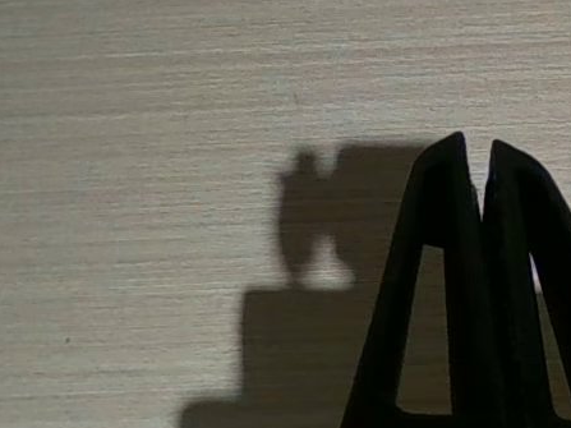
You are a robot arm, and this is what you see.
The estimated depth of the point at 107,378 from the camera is 32.8 cm.
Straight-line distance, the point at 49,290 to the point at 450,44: 19.3 cm.
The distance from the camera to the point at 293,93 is 35.6 cm.
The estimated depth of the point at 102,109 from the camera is 37.1 cm.
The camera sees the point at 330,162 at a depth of 34.3 cm.
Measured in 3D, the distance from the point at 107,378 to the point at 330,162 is 12.0 cm.
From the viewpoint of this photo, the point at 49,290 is 34.8 cm away.
